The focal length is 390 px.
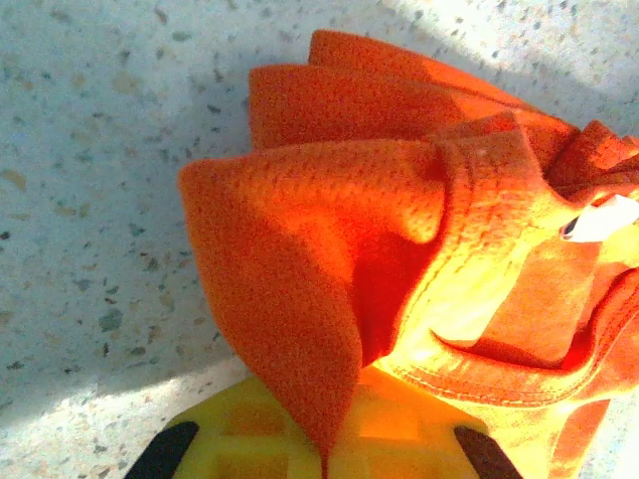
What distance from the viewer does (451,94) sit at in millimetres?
93

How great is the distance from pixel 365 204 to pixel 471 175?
0.73 inches

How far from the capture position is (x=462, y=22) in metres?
0.108

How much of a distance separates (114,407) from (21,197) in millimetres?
50

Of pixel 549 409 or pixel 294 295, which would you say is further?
pixel 549 409

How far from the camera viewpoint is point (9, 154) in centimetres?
6.5

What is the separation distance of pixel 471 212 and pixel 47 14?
0.253ft

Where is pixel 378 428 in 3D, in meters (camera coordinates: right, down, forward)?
(0.010, 0.032, 0.066)

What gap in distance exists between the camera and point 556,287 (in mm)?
121

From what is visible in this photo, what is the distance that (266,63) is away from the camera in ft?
0.273

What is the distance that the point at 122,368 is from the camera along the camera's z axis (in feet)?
0.283

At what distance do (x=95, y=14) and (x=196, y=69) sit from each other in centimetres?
1.8

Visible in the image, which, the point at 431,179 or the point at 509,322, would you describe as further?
the point at 509,322

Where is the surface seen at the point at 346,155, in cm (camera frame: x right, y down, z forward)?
(0.5, -1.4, 6.5)

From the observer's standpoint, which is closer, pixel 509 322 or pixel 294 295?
pixel 294 295

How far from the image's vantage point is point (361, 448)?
5.7cm

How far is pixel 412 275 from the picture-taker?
2.86 inches

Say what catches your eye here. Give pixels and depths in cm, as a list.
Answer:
- white label (609, 217): 11.4 cm
